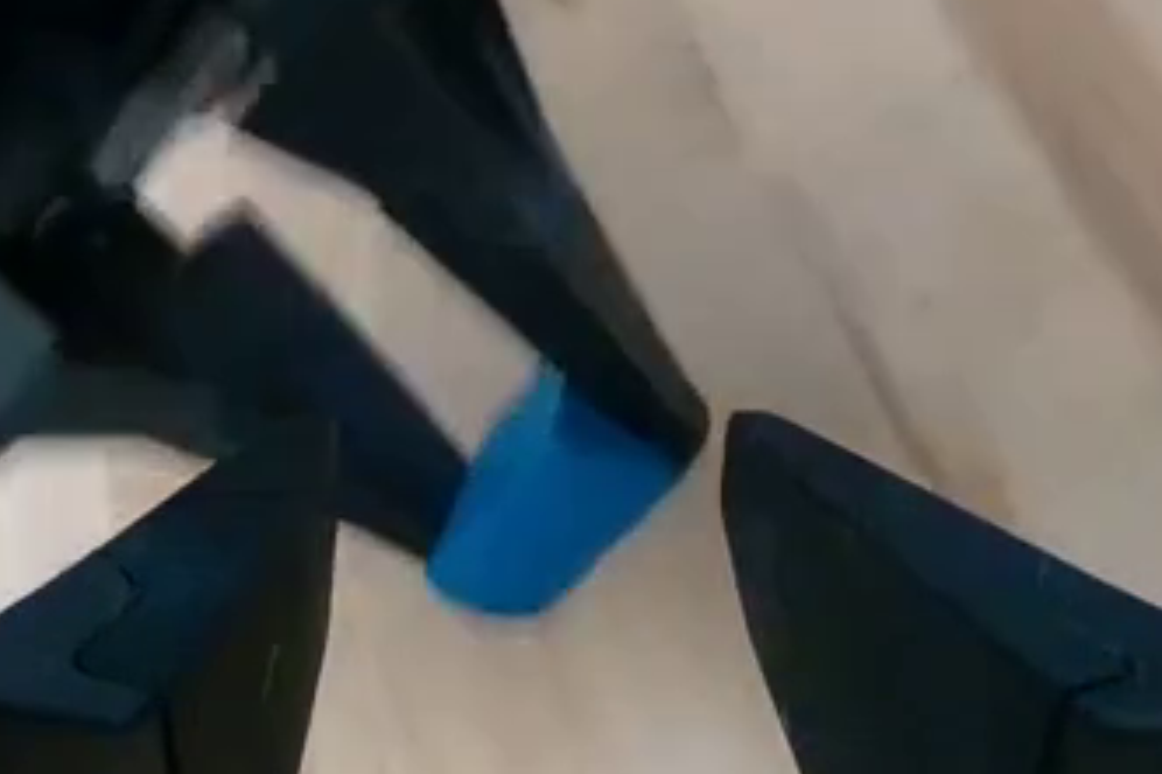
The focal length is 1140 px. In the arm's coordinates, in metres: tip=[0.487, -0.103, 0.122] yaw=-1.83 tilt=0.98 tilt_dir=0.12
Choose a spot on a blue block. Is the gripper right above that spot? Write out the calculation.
Blue block: pixel (572, 481)
Going straight down, the gripper lands at: (822, 685)
Gap right in the image ~ -0.008 m
Gap up in the image ~ 0.009 m
Image right, in the arm's axes = (cos(yaw), sin(yaw)) = (cos(-1.83), sin(-1.83)) = (-0.256, -0.967)
Image up, in the arm's axes = (-sin(yaw), cos(yaw)) = (0.967, -0.256)
Move = gap right * image right + gap up * image up = -0.008 * (-0.256, -0.967) + 0.009 * (0.967, -0.256) = (0.011, 0.005) m
Target = tip + move = (0.487, -0.103) + (0.011, 0.005) = (0.498, -0.098) m
Distance to move = sqrt(0.011**2 + 0.005**2) = 0.012 m
Lined up (within 0.02 m)? 0.012 < 0.02, so yes
